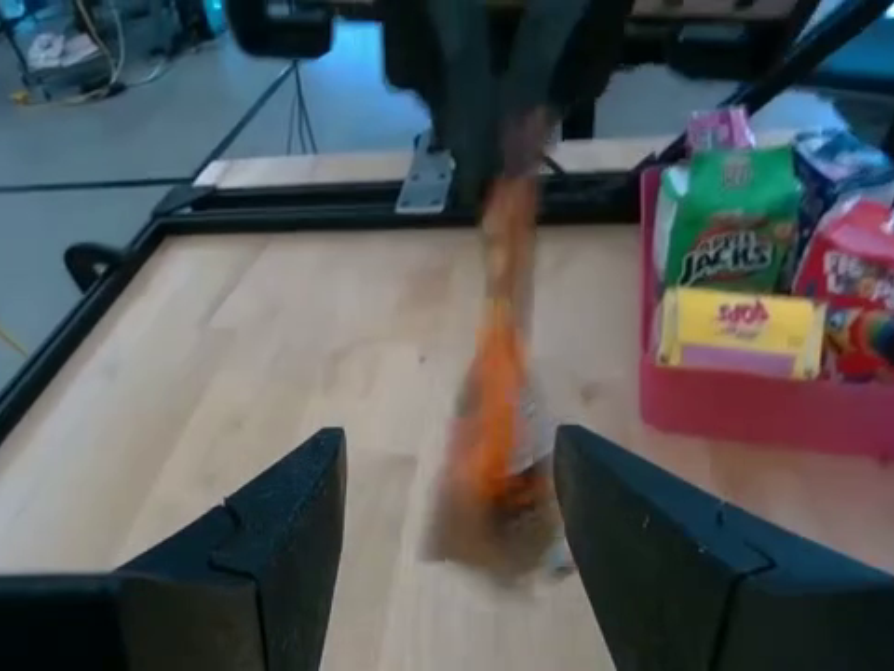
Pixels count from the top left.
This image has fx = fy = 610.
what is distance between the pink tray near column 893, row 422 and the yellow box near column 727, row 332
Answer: Somewhere around 121 mm.
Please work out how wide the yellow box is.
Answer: The yellow box: about 39 mm.
